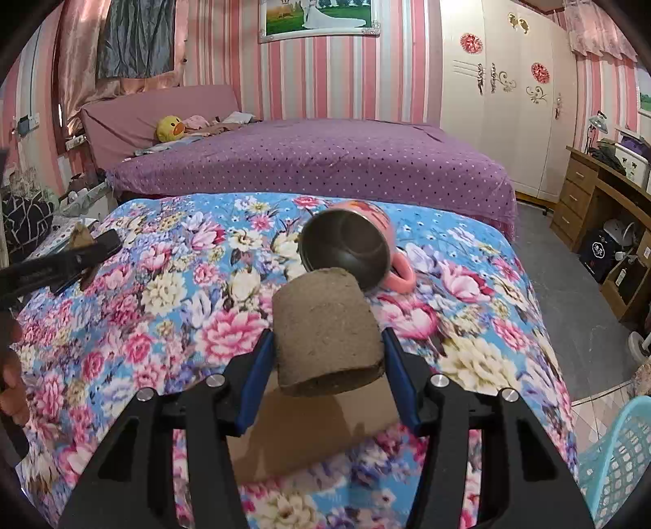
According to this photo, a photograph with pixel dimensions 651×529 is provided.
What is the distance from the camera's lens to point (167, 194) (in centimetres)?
101.0

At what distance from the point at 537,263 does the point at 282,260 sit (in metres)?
1.535

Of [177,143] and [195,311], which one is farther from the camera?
[177,143]

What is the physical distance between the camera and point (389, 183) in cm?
82.3

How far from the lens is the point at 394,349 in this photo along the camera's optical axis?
9.6 centimetres

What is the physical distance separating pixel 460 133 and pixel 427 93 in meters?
0.763

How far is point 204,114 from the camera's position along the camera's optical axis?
75.27 inches

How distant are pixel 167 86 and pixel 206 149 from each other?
1.410 m

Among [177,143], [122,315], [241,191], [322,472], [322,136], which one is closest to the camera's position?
[322,472]

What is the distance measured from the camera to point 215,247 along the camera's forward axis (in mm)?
277

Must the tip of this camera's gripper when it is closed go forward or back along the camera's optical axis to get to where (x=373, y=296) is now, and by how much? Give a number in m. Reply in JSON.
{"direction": "forward", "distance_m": 0.086}

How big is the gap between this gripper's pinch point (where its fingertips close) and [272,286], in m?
0.112

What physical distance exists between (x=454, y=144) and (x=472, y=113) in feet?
3.516

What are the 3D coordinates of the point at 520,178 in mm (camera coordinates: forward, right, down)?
(1773, 1881, -856)

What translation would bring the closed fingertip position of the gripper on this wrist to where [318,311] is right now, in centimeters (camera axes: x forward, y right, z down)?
(-1.9, -0.5, -1.7)

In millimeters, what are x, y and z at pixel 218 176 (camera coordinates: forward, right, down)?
(923, -444, -374)

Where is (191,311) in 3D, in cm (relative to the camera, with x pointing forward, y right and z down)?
(20.2, -12.2, 4.0)

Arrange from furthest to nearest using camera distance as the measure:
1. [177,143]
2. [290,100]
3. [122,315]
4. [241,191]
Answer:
[290,100] > [177,143] > [241,191] > [122,315]

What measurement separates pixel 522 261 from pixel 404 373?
148.3cm

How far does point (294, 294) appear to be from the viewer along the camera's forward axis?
11.9cm

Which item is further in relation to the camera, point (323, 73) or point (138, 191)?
point (323, 73)

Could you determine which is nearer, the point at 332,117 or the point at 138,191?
the point at 138,191

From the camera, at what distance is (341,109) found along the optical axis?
2341 millimetres

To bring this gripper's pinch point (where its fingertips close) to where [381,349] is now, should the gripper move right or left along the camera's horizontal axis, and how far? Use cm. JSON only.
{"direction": "right", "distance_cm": 2.3}

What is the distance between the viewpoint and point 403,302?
20.4cm

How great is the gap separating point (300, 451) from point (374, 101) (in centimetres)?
286.8

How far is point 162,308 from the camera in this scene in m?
0.205
